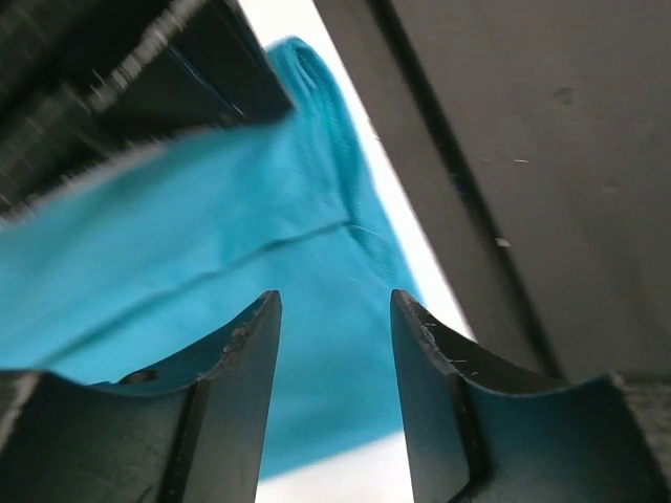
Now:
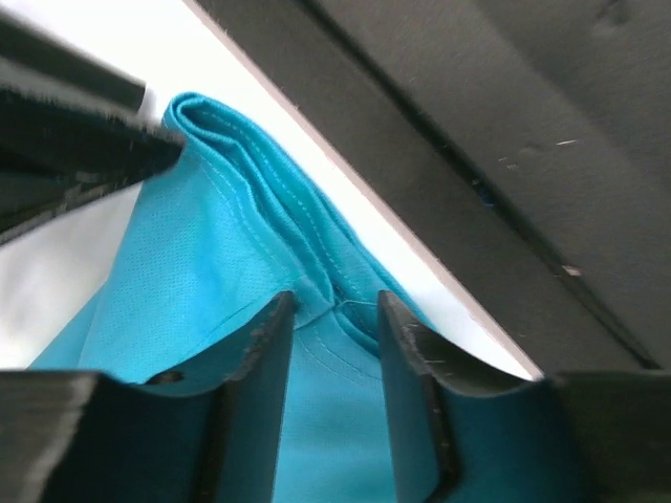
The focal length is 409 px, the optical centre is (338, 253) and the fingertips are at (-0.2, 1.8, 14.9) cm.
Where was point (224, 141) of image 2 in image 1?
[310, 83]
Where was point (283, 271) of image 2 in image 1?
[317, 187]
